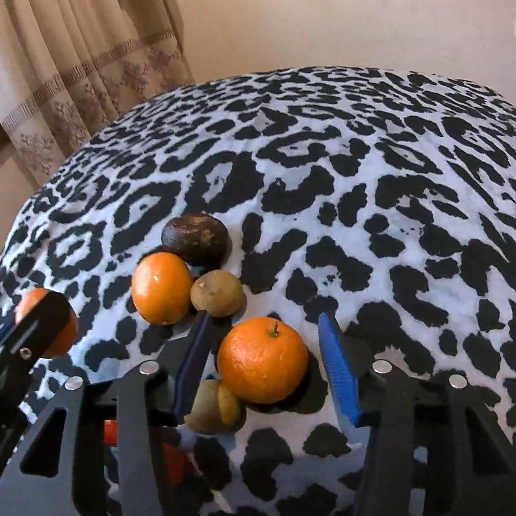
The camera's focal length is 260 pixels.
The width across the dull brown round fruit at [218, 293] works out to 29 mm.
Measured from the camera, the dull brown round fruit at [218, 293] is 132 mm away.
Between the smaller smooth orange and the yellowish-brown lumpy fruit at [215, 408], the object deeper in the scene is the smaller smooth orange.
